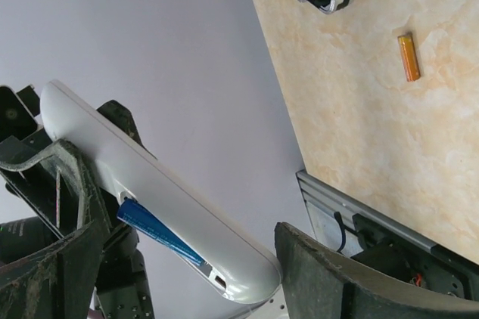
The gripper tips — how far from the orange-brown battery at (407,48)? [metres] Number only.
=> 0.283
